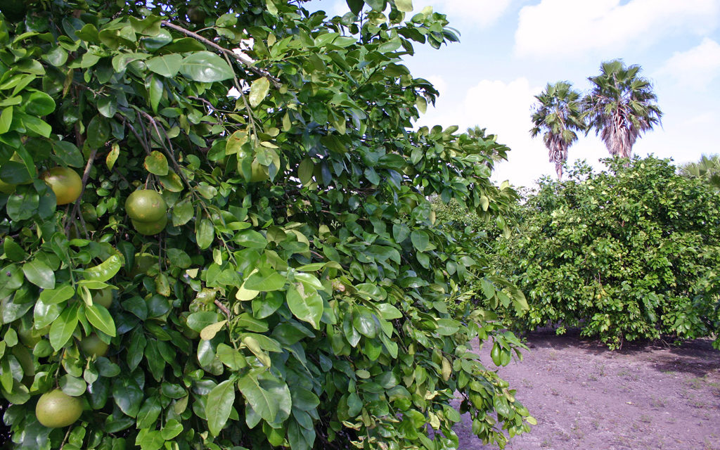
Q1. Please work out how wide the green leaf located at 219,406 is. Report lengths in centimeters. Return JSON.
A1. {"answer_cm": 5.5}

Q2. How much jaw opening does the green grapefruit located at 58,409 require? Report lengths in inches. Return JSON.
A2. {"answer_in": 4.1}

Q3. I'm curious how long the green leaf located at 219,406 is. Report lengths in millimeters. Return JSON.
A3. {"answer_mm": 114}

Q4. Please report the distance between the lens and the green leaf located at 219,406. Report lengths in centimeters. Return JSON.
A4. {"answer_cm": 117.3}

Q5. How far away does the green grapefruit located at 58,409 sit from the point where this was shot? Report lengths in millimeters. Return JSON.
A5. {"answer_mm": 1288}

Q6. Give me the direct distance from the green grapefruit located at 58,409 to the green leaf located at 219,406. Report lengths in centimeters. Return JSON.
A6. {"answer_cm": 41.0}

